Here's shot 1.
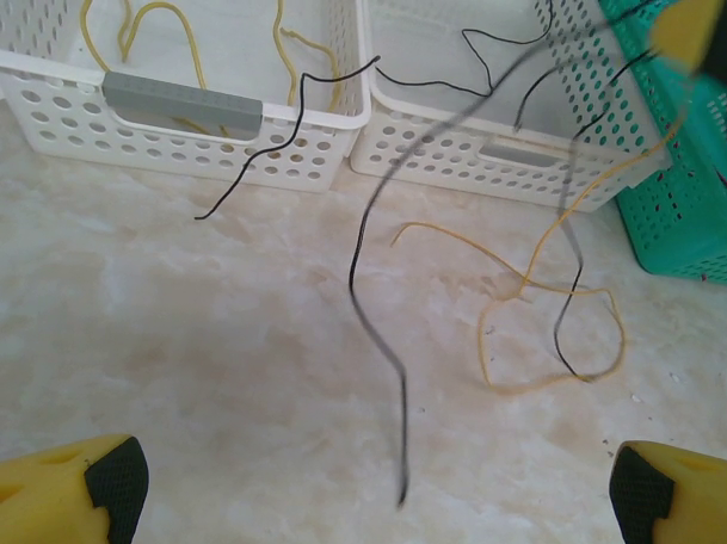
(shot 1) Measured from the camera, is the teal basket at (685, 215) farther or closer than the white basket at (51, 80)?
farther
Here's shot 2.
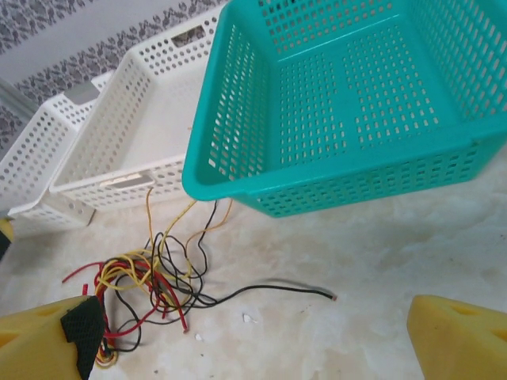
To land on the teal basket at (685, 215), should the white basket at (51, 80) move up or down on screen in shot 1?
down
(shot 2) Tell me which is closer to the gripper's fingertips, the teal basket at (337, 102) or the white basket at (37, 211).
the teal basket
